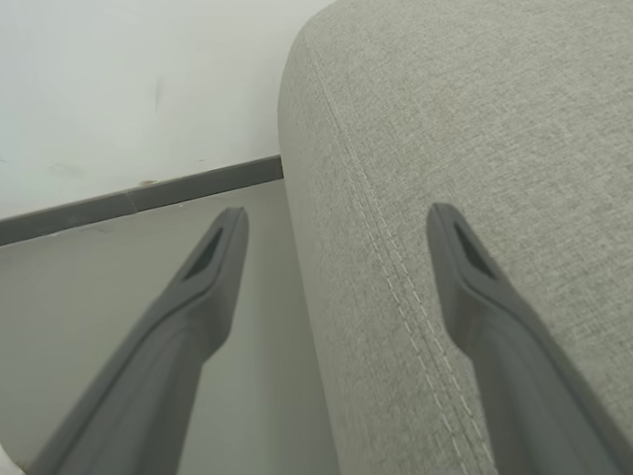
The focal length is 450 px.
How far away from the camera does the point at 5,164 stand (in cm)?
65.9

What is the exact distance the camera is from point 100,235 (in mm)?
729

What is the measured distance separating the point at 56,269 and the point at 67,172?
0.150 meters

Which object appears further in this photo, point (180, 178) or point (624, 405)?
point (180, 178)

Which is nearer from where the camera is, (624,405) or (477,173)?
(624,405)

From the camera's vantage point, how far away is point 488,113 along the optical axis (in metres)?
0.195

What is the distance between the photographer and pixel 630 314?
12.6 cm

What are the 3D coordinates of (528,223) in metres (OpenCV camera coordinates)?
(0.073, -0.005, 0.155)

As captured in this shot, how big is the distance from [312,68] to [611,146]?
20.6 centimetres

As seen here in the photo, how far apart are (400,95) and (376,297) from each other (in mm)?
109

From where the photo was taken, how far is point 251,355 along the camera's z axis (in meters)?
0.547

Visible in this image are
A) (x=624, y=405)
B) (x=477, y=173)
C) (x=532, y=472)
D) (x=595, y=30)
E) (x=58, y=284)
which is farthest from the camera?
(x=58, y=284)

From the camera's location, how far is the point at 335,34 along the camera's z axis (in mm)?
316

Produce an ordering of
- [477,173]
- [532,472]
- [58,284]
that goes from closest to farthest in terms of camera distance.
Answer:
[532,472]
[477,173]
[58,284]

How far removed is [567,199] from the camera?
0.154 metres

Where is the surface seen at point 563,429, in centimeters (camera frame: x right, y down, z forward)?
(3.4, 2.6, 6.0)

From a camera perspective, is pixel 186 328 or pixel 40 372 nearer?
pixel 186 328

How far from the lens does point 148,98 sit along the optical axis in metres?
0.636

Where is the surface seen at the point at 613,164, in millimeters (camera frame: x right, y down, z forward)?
(104, -26, 157)

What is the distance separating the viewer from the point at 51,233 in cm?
74.5

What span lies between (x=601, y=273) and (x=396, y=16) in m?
0.222

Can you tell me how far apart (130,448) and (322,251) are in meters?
0.184
